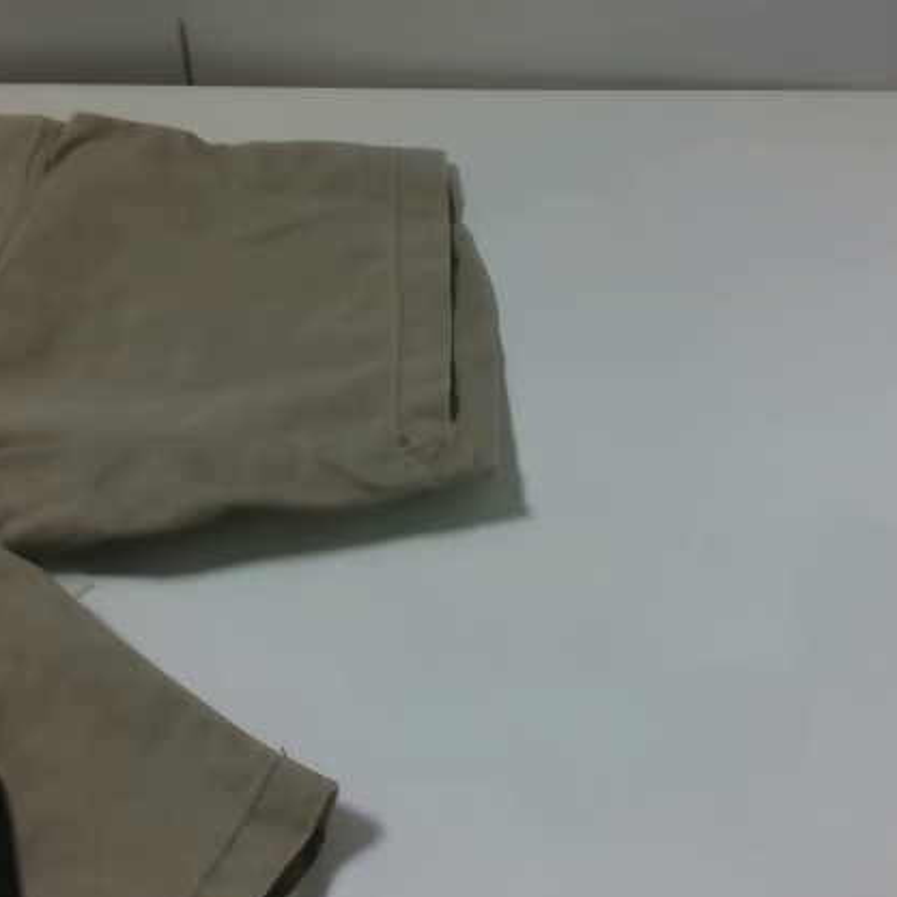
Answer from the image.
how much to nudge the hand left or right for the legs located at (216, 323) 97 mm to the left to line up with the legs located at (216, 323).
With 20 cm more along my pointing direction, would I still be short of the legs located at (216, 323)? yep
